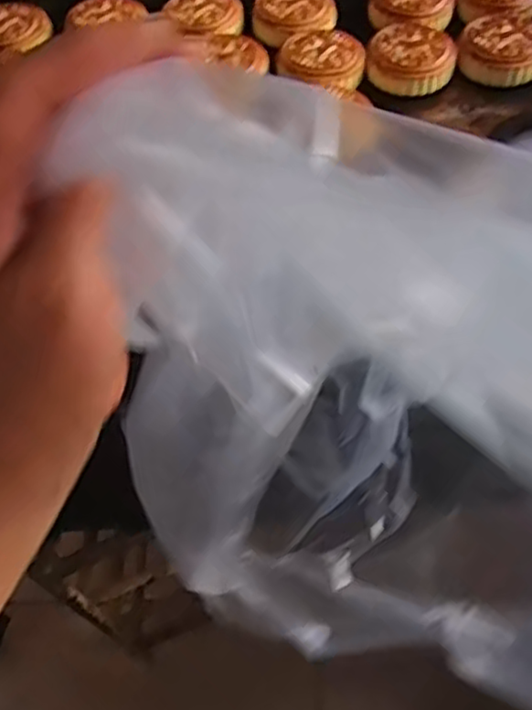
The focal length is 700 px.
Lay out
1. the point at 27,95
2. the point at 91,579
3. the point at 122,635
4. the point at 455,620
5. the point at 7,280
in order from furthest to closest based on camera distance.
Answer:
the point at 122,635
the point at 91,579
the point at 455,620
the point at 7,280
the point at 27,95

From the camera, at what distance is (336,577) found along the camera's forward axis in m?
0.521

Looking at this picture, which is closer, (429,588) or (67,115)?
(67,115)

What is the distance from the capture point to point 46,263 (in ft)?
0.670

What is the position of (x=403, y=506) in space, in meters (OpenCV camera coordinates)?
(0.104, 0.115, 0.535)

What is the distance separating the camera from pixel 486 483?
526 millimetres

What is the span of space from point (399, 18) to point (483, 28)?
0.079m

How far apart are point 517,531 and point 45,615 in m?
1.063

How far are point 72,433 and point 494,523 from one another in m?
0.378

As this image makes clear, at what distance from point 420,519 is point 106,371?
0.376 m

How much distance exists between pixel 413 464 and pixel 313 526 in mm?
98

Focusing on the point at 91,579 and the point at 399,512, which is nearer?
the point at 399,512

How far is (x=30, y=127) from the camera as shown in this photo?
0.192 metres

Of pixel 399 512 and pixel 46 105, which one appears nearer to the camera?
pixel 46 105

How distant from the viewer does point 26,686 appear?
126.9 cm

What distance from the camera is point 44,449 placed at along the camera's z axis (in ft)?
0.783

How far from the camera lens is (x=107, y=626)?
1.141m

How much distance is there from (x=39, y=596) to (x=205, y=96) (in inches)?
54.03

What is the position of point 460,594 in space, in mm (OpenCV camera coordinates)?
(142, 174, 516)

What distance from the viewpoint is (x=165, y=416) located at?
0.374 meters

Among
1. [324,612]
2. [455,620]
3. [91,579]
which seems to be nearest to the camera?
[455,620]

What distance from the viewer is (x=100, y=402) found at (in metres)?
0.237

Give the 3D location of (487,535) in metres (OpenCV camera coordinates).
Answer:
(0.163, 0.133, 0.520)
